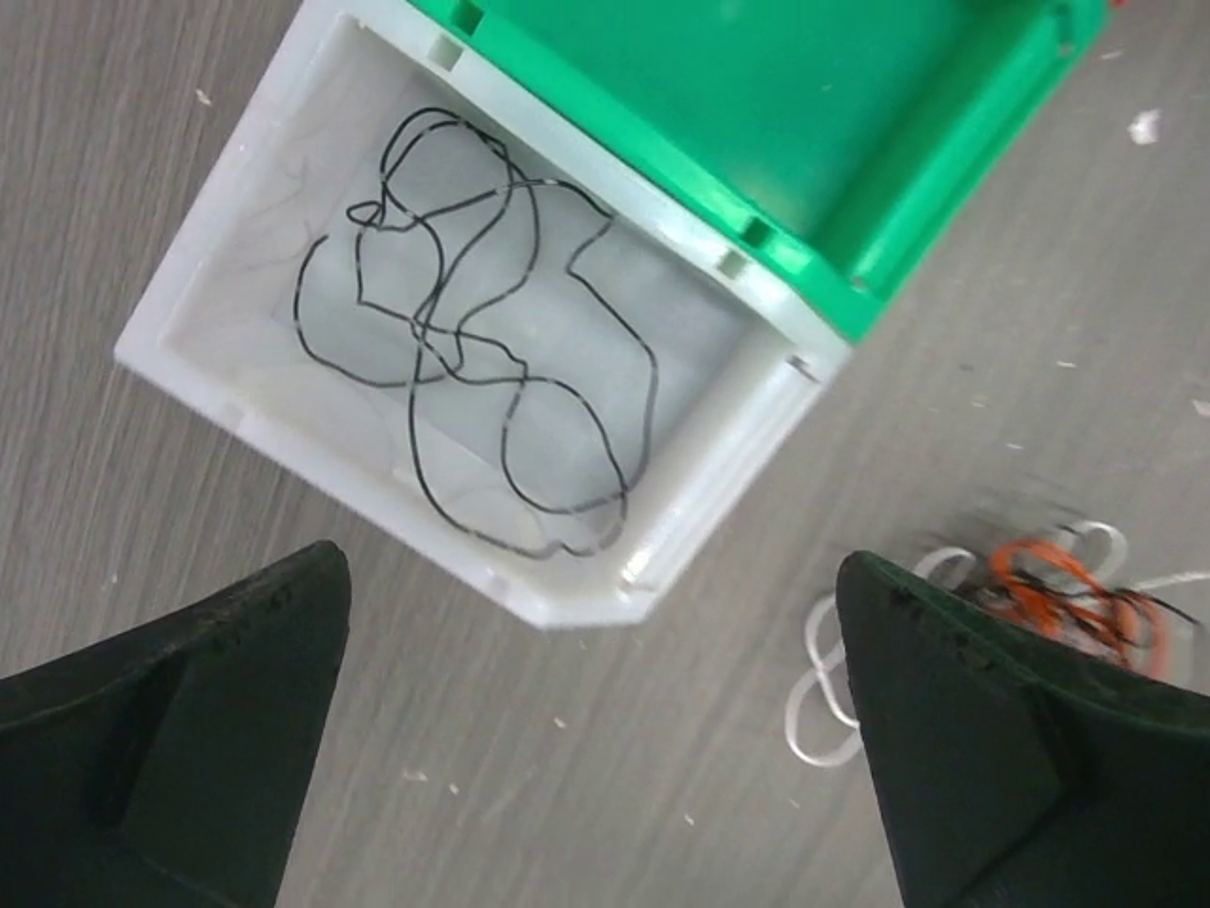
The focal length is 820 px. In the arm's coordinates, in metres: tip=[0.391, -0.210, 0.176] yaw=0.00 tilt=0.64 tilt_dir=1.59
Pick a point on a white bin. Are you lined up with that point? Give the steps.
White bin: at (371, 65)
Where the gripper would land if lowered vertically: (602, 411)
Offset right in the image ≈ -0.063 m
Offset up in the image ≈ 0.107 m
Image right, in the arm's axes = (cos(yaw), sin(yaw)) = (cos(0.00), sin(0.00)) = (1.000, 0.000)
Image up, in the arm's axes = (-sin(yaw), cos(yaw)) = (0.000, 1.000)
Move = offset right × image right + offset up × image up = -0.063 × (1.000, 0.000) + 0.107 × (0.000, 1.000) = (-0.063, 0.107) m
New position = tip + move = (0.391, -0.210) + (-0.063, 0.107) = (0.328, -0.103) m
Length of the move = √((-0.063)² + 0.107²) = 0.124 m
Lined up (within 0.02 m)? 0.124 ≥ 0.02, so no
